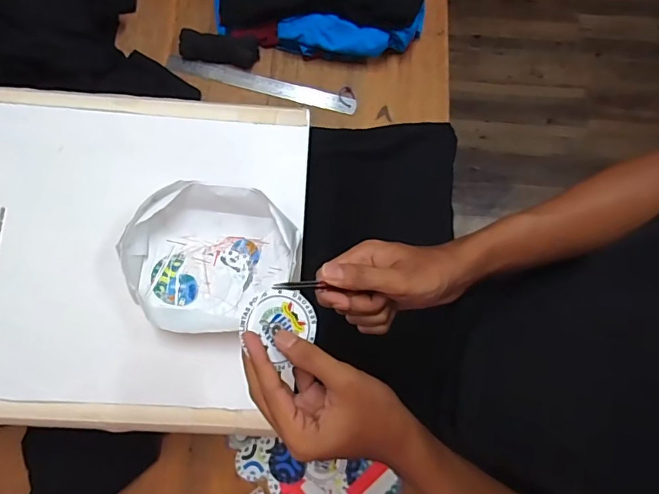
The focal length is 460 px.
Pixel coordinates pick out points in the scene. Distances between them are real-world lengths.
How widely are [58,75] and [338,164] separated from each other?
1.498ft

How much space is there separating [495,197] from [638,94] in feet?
2.284

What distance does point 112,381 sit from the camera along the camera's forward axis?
0.514 meters

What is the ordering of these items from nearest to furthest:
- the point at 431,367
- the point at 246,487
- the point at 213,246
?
the point at 213,246
the point at 246,487
the point at 431,367

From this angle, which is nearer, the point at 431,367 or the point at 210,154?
the point at 210,154

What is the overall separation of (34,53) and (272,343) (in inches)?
24.74

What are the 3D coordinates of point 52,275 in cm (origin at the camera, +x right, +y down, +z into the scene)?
(-32.6, 3.3, 53.4)

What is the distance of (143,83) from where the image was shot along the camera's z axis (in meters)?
0.746

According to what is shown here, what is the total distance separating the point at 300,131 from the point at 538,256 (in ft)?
1.044

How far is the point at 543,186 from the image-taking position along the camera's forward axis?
159.8cm

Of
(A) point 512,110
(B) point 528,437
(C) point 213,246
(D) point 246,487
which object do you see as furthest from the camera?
(A) point 512,110

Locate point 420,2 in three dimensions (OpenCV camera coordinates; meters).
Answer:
(0.145, -0.395, 0.754)

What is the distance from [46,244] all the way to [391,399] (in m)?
0.440

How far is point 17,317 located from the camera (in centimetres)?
52.1

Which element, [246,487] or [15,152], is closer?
[15,152]

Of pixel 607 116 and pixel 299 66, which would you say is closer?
pixel 299 66

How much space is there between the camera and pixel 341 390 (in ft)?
1.135

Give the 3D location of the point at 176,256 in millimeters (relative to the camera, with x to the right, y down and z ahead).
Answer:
(-180, 11, 541)

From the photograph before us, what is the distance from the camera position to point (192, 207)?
0.541 m

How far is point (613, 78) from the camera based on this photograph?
5.668ft

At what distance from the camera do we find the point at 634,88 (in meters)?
1.718

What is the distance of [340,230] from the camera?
74.8cm

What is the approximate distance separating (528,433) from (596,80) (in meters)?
1.705
